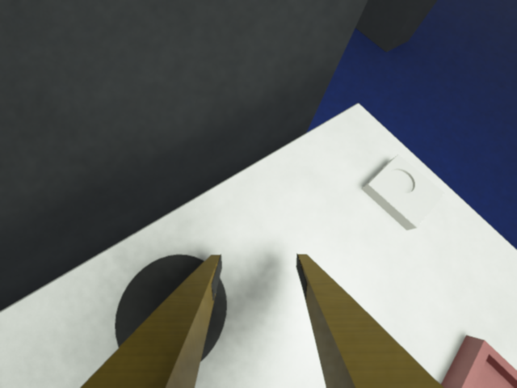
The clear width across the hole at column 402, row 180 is 0.03m.
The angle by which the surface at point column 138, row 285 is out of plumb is 90 degrees.
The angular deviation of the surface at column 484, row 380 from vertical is 90 degrees.
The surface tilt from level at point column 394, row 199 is 0 degrees.
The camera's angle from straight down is 22 degrees.
